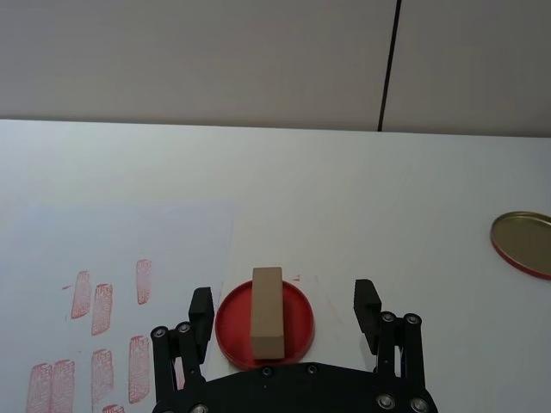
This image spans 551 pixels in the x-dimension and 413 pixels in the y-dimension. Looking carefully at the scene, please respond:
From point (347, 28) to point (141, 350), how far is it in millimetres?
366

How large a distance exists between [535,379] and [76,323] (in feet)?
1.077

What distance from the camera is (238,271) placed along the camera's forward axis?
11.30 inches

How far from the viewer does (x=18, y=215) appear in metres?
0.330

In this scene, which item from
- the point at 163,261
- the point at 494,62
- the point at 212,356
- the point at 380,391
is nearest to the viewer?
the point at 380,391

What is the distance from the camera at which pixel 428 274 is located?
0.281 metres

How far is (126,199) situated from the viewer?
1.136ft

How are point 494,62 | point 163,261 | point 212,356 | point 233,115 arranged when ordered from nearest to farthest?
point 212,356 < point 163,261 < point 494,62 < point 233,115

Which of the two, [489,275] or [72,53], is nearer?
[489,275]

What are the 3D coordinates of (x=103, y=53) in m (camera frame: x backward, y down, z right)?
(-0.422, -0.193, -0.218)

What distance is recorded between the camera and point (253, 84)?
41.8 centimetres

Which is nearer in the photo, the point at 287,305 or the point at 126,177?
the point at 287,305

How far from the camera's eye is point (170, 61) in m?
0.415

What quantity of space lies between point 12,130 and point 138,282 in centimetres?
32.6

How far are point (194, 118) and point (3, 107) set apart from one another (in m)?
0.293

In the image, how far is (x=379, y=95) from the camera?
0.403 meters

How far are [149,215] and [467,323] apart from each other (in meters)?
0.291

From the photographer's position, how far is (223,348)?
23.6 cm

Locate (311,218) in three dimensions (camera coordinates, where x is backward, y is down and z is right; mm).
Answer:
(-330, 11, 33)

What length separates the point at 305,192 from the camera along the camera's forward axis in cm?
35.3

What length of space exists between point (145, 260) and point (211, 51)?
0.258m

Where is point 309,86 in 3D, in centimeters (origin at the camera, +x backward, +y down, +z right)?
(-40.9, -14.6, 3.9)

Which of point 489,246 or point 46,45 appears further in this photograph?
point 46,45
